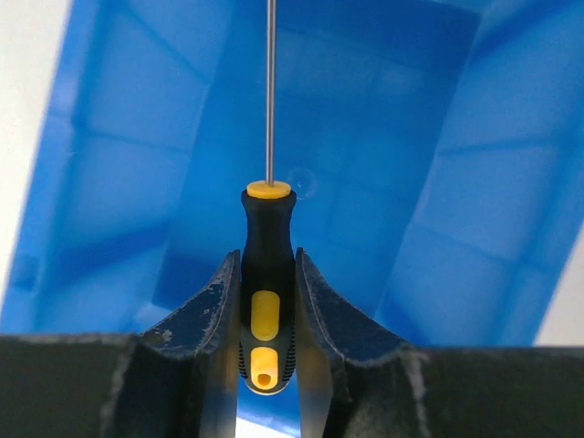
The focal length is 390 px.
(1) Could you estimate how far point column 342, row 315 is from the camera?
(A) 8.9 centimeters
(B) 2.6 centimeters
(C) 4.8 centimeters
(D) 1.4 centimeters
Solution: (A)
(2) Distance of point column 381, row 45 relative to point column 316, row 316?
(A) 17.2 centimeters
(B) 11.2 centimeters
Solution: (A)
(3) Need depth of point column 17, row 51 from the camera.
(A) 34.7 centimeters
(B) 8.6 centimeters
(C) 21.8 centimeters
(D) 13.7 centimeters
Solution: (C)
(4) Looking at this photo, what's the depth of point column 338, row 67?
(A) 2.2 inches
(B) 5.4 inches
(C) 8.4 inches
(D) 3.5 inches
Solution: (C)
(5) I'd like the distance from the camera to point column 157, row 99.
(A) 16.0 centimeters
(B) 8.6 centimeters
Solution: (A)
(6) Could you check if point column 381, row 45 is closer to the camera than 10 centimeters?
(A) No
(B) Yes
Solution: (A)
